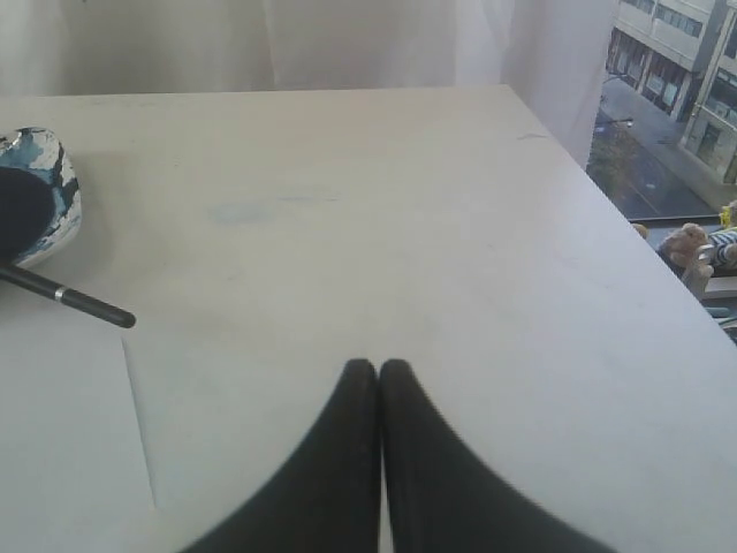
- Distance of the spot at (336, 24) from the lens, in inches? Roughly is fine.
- 29 inches
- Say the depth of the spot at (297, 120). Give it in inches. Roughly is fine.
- 25 inches
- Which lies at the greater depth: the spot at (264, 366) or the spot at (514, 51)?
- The spot at (514, 51)
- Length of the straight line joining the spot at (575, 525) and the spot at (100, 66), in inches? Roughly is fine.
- 29 inches
